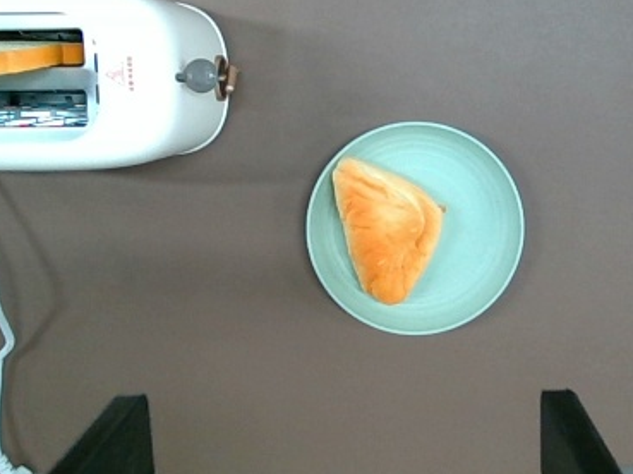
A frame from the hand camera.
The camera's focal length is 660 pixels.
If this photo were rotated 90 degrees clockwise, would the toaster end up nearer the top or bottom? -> top
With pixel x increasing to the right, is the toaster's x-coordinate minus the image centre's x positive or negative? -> negative
